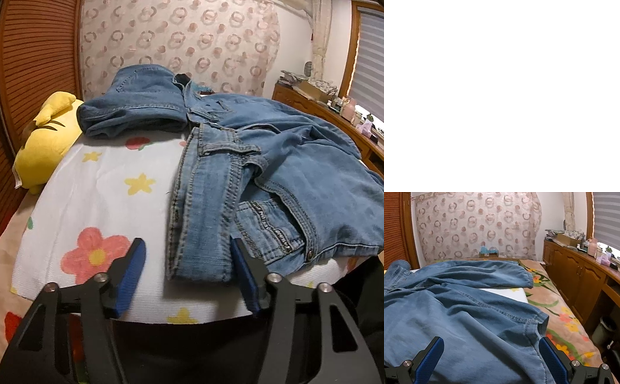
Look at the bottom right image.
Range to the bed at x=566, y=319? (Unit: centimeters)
52.0 cm.
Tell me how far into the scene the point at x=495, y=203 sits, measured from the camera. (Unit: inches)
67.7 in.
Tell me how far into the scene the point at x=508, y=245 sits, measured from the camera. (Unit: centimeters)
204.7 cm.
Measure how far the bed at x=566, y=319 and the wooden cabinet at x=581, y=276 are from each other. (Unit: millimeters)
859 mm.
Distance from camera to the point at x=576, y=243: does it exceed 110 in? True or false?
False.
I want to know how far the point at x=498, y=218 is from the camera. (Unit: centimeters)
183.9 cm.
